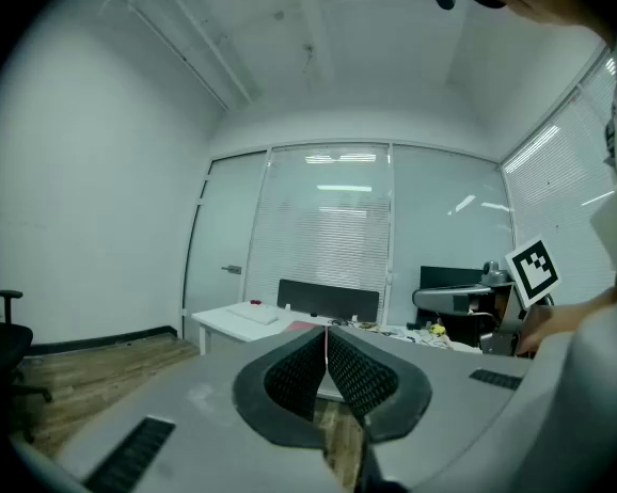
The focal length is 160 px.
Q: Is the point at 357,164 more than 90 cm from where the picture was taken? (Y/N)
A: Y
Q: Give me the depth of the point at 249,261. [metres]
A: Maybe 1.458 m.
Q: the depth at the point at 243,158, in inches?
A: 67.4 in from the camera.
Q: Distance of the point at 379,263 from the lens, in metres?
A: I'd estimate 1.160 m.
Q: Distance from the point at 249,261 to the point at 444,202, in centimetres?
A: Looks like 180.3 cm.
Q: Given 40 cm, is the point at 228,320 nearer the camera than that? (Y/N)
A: N
